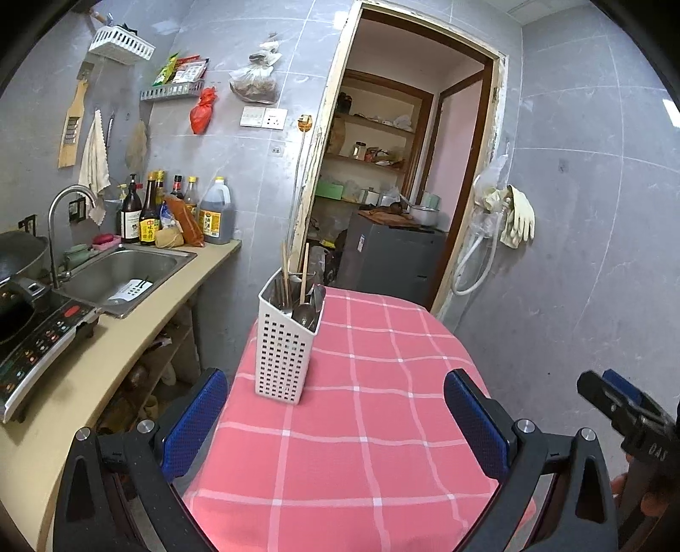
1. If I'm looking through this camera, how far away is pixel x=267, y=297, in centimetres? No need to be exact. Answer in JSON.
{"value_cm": 33}
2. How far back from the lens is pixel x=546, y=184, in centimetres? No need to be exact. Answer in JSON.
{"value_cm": 67}
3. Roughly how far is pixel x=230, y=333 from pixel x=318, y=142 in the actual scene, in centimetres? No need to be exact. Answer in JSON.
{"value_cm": 92}
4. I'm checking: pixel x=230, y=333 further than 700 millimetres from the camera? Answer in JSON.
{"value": true}
